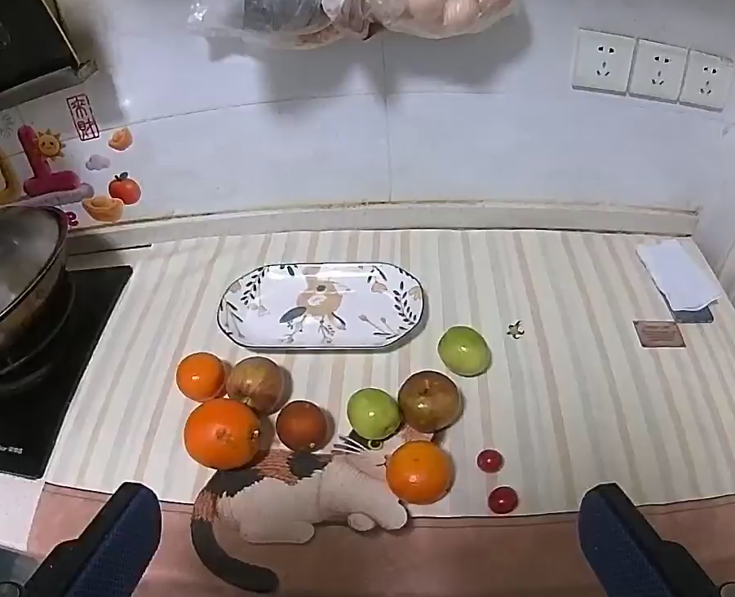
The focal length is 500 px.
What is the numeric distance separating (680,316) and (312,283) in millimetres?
549

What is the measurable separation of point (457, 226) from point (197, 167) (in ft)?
1.405

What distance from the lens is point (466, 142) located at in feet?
2.349

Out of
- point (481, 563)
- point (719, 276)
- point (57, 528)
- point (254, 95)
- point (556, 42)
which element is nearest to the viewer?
point (481, 563)

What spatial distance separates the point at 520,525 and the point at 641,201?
58.6cm

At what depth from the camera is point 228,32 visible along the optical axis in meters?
0.500

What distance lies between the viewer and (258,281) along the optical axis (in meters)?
0.723

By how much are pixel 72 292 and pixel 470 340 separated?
0.593 meters

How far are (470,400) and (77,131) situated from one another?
72.4cm

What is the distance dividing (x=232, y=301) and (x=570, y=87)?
1.873 ft

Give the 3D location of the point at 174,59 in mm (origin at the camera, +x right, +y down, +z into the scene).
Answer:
(-272, -345, 623)

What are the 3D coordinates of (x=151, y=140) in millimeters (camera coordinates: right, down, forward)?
(-338, -254, 718)

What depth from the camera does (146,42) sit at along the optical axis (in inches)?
23.64

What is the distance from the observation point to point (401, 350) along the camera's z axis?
25.04 inches

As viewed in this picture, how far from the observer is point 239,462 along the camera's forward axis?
50.1 cm

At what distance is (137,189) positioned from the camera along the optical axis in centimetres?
78.6

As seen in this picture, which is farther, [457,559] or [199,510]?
[199,510]

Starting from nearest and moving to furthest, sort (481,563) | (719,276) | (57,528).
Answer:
1. (481,563)
2. (57,528)
3. (719,276)

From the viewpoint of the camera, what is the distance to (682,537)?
0.419 m

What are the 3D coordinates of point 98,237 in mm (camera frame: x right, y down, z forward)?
(-496, -121, 837)

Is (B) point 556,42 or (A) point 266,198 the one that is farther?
(A) point 266,198

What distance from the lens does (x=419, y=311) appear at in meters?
0.649

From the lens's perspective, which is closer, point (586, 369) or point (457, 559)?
point (457, 559)
